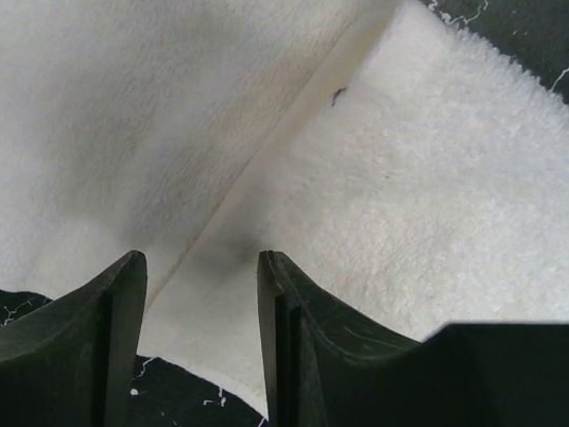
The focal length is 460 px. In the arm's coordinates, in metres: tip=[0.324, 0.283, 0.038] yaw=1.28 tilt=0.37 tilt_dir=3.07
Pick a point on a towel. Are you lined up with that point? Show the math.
Towel: pixel (202, 105)
Spot straight below the gripper: (206, 231)
Offset right in the picture ≈ -0.001 m
Offset up in the picture ≈ 0.045 m
Picture right, in the arm's axes = (cos(yaw), sin(yaw)) = (cos(1.28), sin(1.28)) = (0.287, 0.958)
Picture up, in the arm's axes = (-sin(yaw), cos(yaw)) = (-0.958, 0.287)
Move = offset right × picture right + offset up × picture up = -0.001 × (0.287, 0.958) + 0.045 × (-0.958, 0.287) = (-0.043, 0.012) m
Goal = tip + move = (0.324, 0.283) + (-0.043, 0.012) = (0.281, 0.295) m
Distance to move = √((-0.043)² + 0.012²) = 0.045 m
Lined up (within 0.02 m)? 0.045 ≥ 0.02, so no
